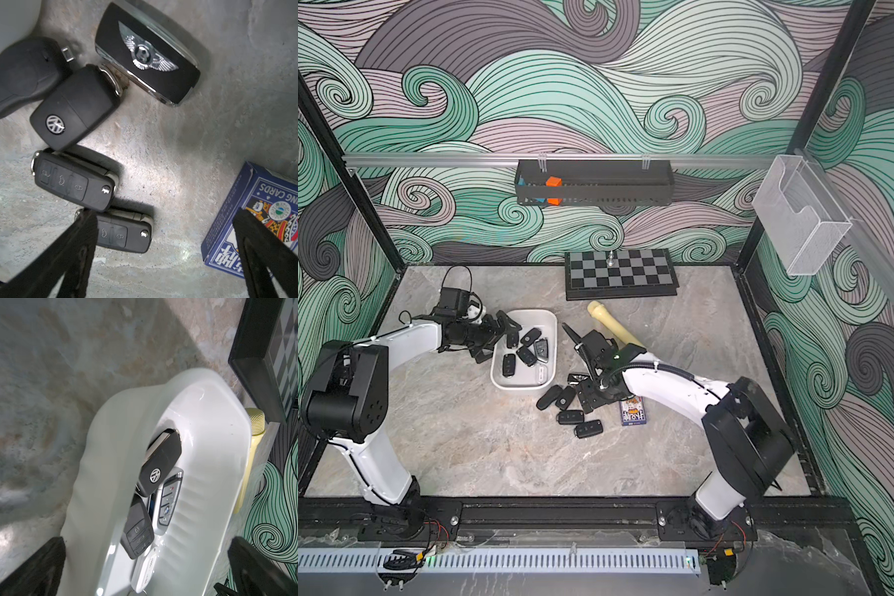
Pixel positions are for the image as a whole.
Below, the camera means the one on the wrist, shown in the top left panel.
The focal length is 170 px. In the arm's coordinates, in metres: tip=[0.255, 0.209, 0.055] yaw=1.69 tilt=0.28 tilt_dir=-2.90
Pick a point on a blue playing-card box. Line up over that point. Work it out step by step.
Blue playing-card box: pixel (282, 206)
Where the gripper would land: (164, 197)
Gap right in the picture ≈ 0.089 m
Gap up in the picture ≈ 0.004 m
Picture right, in the arm's axes = (cos(yaw), sin(yaw)) = (cos(1.69), sin(1.69)) = (-0.119, 0.993)
Picture up, in the arm's axes = (-sin(yaw), cos(yaw)) = (-0.993, -0.119)
Move = gap right × picture right + gap up × picture up = 0.089 × (-0.119, 0.993) + 0.004 × (-0.993, -0.119) = (-0.015, 0.088) m
New position = tip + move = (0.255, 0.209) + (-0.015, 0.088) = (0.240, 0.297) m
Distance to move = √((-0.015)² + 0.088²) = 0.089 m
Lined up before the move (within 0.02 m)? 0.089 ≥ 0.02, so no
